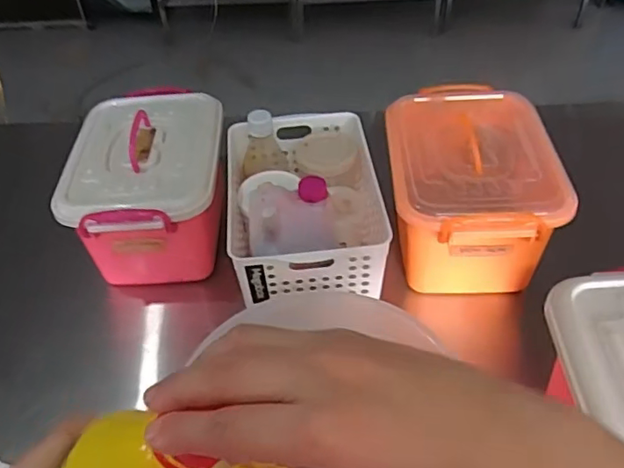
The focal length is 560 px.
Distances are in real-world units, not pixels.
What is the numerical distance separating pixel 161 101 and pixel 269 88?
2.129 m

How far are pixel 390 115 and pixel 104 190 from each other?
379 millimetres

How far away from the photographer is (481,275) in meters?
0.690

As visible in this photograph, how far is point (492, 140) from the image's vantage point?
2.267 ft

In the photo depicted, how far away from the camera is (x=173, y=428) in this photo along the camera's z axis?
0.209m

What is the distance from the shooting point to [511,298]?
72.7 centimetres

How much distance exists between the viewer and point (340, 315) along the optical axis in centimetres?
57.1

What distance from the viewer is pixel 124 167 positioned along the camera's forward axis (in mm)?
697

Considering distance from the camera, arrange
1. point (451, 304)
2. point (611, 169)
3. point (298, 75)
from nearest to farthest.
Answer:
point (451, 304) < point (611, 169) < point (298, 75)

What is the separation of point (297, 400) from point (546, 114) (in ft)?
2.829

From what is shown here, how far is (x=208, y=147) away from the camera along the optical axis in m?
0.715

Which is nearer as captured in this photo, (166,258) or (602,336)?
(602,336)

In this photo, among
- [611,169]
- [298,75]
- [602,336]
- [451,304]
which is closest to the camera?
[602,336]

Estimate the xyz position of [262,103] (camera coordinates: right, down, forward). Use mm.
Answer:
(-250, -655, 2833)

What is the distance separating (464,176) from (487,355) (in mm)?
256

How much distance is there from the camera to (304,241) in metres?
0.620

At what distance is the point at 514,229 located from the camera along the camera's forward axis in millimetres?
605

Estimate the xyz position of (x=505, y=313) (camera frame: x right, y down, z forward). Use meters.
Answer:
(0.248, 0.103, 0.733)

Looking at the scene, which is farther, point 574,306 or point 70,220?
point 70,220

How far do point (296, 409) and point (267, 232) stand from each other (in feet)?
1.472

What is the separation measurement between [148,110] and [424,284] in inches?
17.40

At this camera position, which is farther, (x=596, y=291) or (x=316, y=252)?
(x=316, y=252)

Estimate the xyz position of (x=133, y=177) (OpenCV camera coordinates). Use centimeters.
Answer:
(-21.9, -6.9, 68.1)
